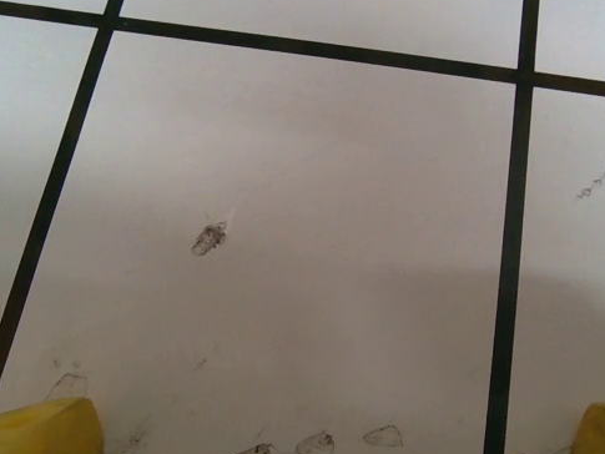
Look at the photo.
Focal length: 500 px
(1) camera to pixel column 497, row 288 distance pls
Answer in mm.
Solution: about 97 mm
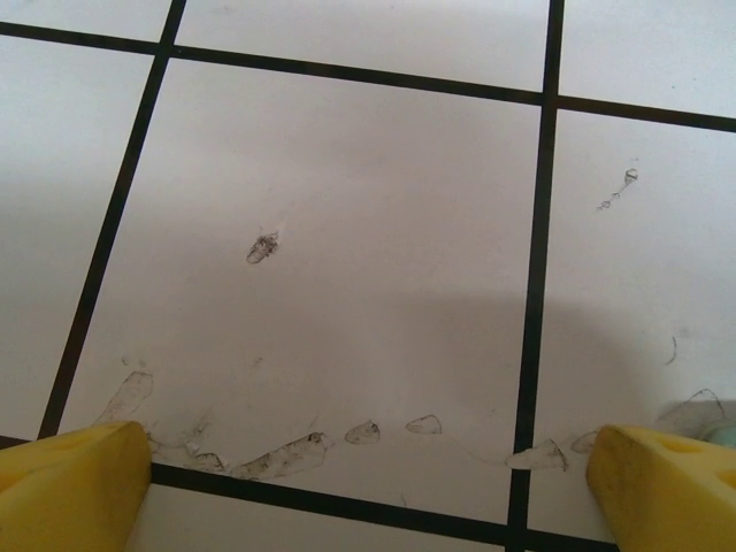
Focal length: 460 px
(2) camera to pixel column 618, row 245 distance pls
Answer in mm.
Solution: about 104 mm
